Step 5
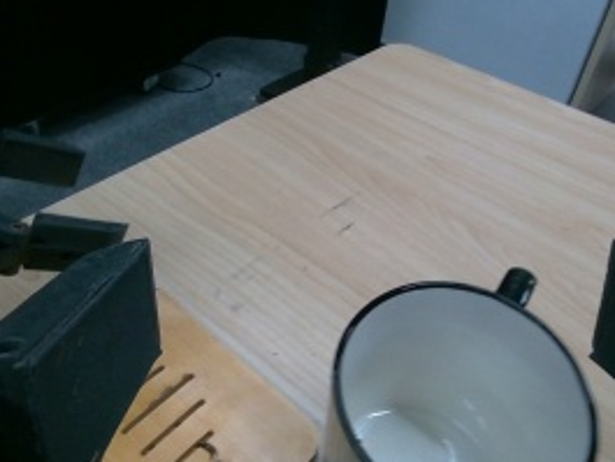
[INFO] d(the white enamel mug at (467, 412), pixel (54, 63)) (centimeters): 147.2
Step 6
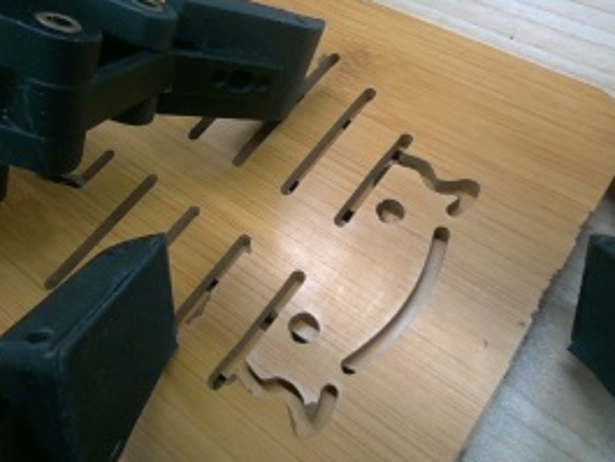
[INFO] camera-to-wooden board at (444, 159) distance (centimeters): 11.3
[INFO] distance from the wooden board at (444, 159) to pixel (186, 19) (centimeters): 6.1
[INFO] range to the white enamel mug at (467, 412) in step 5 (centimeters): 22.4
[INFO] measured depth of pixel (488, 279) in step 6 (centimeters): 9.9
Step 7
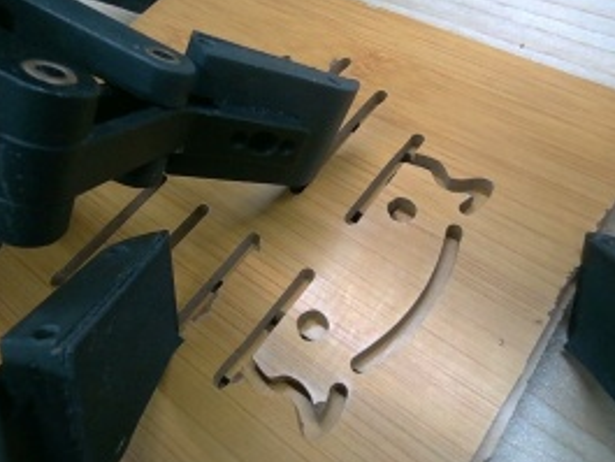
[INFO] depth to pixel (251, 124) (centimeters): 8.5
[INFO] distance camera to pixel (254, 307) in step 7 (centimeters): 9.3
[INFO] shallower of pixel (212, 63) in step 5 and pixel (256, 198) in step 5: pixel (256, 198) in step 5
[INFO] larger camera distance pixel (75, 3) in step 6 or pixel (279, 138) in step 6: pixel (279, 138) in step 6
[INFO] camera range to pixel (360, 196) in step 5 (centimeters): 38.8
